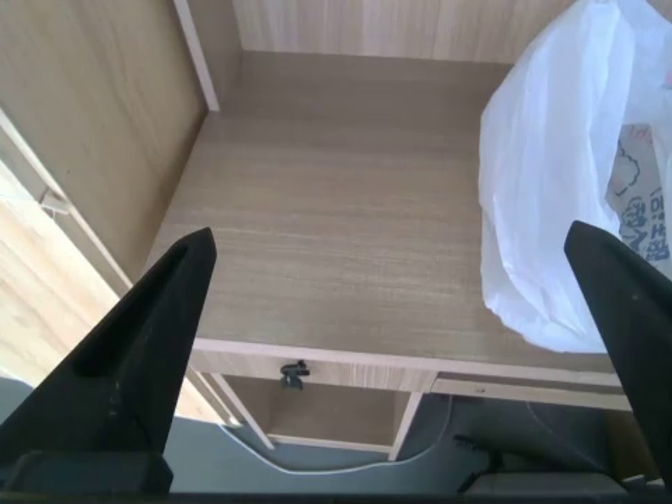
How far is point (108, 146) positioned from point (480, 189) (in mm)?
362

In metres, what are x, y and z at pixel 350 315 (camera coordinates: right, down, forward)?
(0.013, 0.060, 0.432)

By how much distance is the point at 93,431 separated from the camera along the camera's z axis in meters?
0.073

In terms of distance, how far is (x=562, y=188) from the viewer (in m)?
0.345

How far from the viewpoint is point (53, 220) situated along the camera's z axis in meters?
0.402

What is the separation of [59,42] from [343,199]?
290 mm

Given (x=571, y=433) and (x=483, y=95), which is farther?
(x=571, y=433)

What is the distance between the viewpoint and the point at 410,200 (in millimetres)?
515

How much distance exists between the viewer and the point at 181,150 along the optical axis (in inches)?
22.49

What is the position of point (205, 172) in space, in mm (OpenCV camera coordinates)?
(-152, -91, 541)

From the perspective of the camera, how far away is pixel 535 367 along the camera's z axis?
40.2 centimetres

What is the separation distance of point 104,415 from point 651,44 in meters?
0.561

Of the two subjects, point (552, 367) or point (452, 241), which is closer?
point (552, 367)

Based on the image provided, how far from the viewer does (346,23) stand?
630 mm

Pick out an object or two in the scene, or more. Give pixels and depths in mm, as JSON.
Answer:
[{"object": "bag", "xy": [585, 182], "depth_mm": 326}]

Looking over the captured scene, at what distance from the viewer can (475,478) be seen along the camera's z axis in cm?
96.9

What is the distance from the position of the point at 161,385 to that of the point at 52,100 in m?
0.362

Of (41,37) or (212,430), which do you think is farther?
(212,430)
